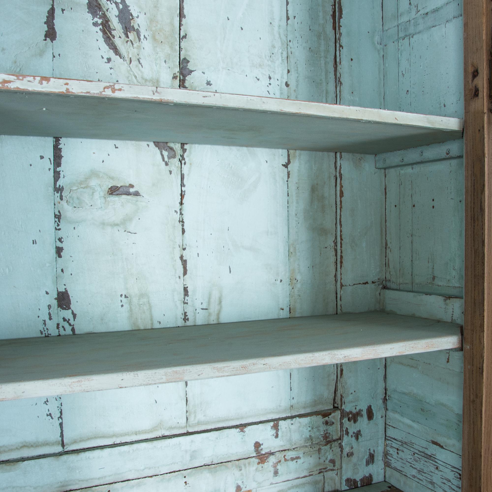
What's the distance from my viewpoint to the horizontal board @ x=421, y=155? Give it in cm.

about 113.9 cm

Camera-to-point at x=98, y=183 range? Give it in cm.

about 105.0 cm

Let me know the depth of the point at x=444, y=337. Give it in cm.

about 100.1 cm

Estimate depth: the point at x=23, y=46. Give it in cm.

about 100.0 cm

